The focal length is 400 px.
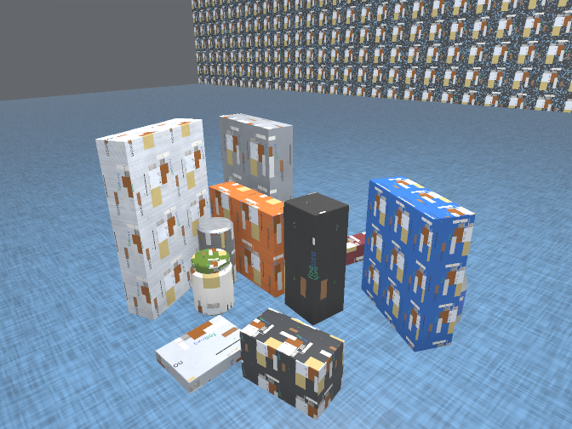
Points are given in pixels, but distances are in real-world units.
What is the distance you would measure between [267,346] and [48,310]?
435 millimetres

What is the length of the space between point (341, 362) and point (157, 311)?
323 millimetres

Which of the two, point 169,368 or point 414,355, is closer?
point 169,368

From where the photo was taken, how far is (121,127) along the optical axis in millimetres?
2349

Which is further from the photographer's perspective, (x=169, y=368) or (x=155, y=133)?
(x=155, y=133)

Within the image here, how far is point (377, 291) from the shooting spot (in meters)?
0.68

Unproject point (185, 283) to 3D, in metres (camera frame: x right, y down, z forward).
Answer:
(-0.184, 0.126, 0.721)

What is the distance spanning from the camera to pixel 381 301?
2.180 ft

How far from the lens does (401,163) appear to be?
1522mm

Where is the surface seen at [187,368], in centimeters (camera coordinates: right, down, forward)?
(-13.2, 20.5, 52.5)

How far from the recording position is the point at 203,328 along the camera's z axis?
60.1 centimetres

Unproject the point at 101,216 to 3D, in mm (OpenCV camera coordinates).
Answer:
(-505, 6, 1065)

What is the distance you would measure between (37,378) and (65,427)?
111 mm

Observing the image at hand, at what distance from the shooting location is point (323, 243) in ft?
1.95

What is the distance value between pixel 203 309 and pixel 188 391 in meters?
0.16

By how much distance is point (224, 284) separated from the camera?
644 mm

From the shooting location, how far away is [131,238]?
0.60 metres

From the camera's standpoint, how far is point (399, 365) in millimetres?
561

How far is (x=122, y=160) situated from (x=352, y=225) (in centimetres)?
61.0

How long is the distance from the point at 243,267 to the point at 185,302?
13.1 cm
